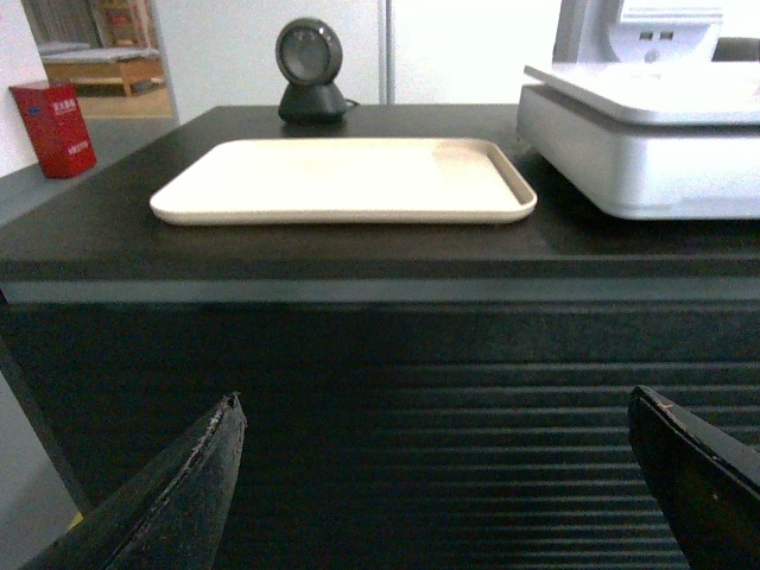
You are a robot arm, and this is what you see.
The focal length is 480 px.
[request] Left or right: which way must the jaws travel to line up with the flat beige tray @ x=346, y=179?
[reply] left
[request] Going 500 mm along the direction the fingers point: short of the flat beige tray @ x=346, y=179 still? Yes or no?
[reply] no
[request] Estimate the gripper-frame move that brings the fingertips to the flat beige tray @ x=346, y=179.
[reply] 49 mm left, 68 mm down, 371 mm forward
